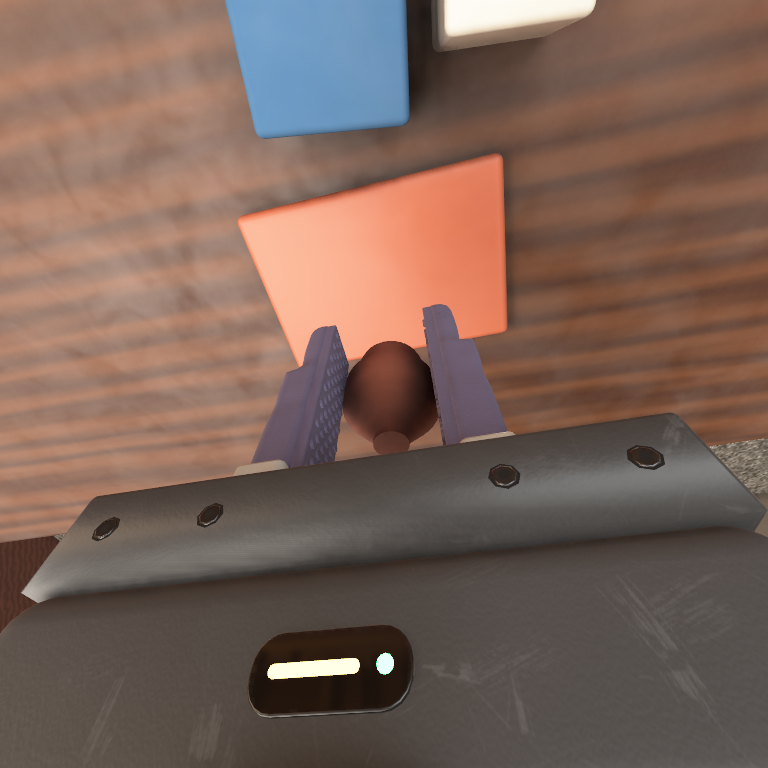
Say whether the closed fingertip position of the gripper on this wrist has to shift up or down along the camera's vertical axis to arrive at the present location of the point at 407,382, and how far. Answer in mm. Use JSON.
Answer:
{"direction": "down", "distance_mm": 18}

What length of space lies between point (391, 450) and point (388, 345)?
1.73 inches

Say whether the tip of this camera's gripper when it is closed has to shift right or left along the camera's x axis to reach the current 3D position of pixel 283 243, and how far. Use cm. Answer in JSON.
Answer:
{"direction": "left", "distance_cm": 5.5}

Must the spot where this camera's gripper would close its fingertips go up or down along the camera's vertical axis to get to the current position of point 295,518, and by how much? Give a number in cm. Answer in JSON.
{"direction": "down", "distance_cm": 4.1}

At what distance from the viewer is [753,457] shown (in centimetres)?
143.3

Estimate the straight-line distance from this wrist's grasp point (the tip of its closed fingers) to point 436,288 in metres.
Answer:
0.082

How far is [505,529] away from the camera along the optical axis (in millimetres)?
52

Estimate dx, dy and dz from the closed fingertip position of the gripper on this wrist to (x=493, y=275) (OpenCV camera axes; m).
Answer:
(0.063, -0.043, 0.061)

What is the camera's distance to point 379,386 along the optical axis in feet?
0.413

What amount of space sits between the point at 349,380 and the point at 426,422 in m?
0.032

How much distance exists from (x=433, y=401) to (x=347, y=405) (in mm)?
31

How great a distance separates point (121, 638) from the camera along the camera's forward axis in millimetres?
50

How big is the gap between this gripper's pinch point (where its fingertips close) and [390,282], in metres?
0.076

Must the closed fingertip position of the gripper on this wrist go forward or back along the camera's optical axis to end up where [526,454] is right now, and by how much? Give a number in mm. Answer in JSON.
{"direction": "back", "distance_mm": 91}

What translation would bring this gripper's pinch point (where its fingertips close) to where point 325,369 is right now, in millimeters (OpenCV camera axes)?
(-19, 14, -29)

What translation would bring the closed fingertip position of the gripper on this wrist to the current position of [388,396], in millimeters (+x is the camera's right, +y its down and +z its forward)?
(2, 23, -27)

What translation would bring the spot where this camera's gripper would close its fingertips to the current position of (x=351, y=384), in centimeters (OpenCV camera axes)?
(-1.1, 1.9, -2.0)

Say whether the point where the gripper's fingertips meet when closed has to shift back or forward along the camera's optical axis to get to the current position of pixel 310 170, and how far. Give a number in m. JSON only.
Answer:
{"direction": "forward", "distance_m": 0.038}

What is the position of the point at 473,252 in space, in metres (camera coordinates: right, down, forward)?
(0.049, -0.072, 0.205)

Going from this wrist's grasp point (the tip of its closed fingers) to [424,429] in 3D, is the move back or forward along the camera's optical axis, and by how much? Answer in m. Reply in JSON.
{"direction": "back", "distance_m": 0.018}
